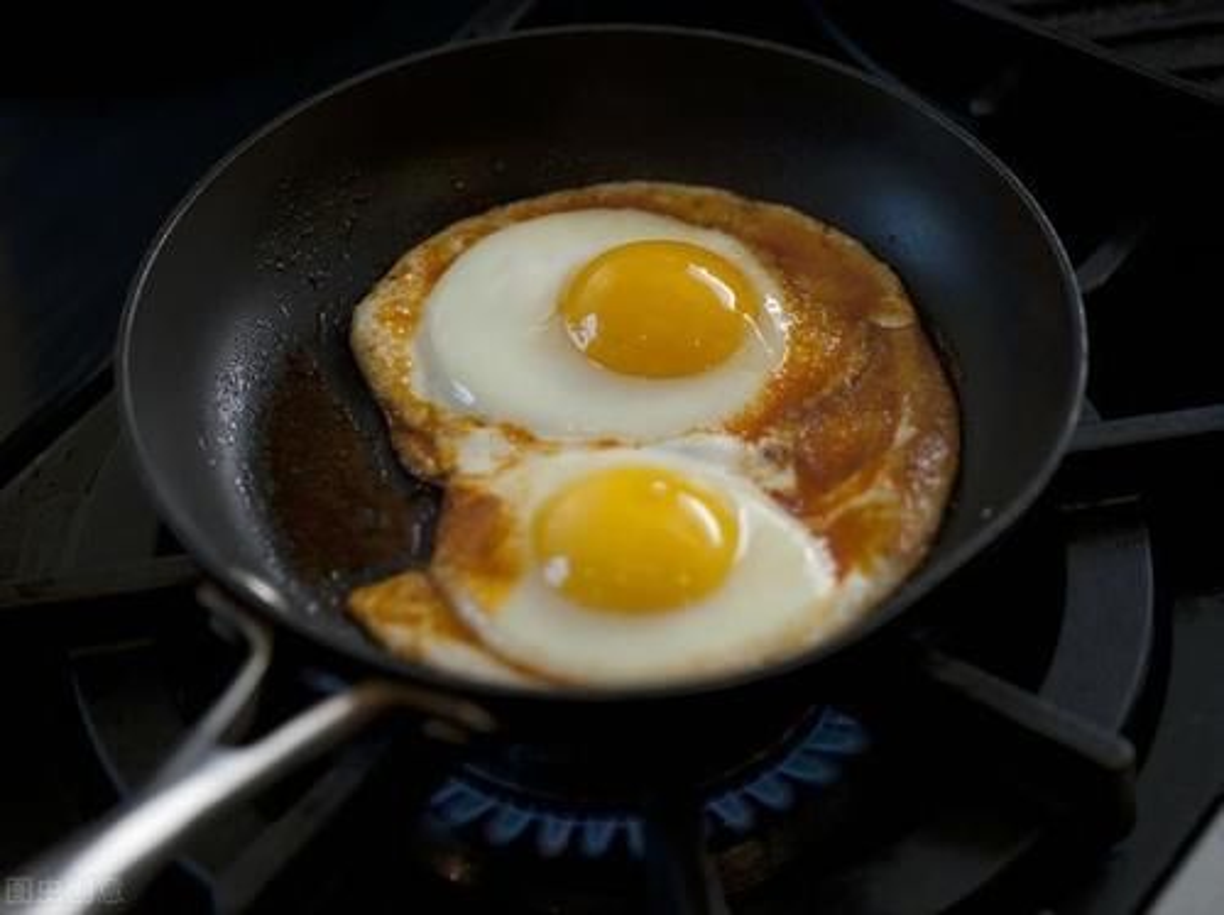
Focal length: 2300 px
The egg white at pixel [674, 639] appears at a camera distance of 48 centimeters.
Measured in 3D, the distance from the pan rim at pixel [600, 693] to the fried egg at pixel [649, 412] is 13 centimeters.
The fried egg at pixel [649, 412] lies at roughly 54 centimeters from the camera.
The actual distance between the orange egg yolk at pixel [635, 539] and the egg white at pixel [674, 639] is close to 2 centimeters.
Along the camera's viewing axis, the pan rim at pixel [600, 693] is 42 centimeters out.
